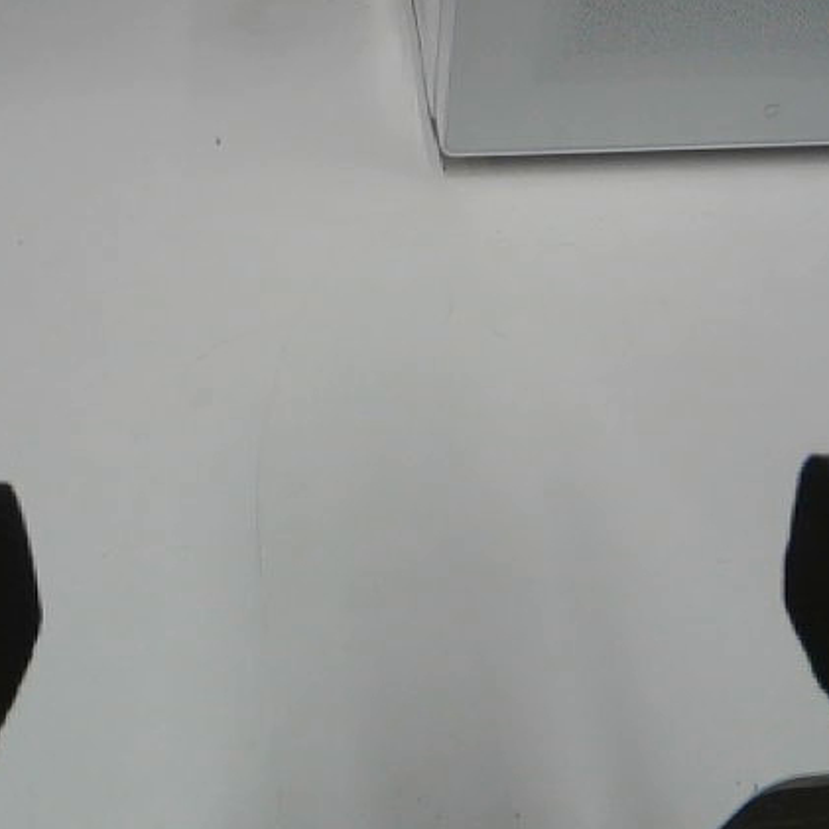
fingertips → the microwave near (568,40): 0.412 metres
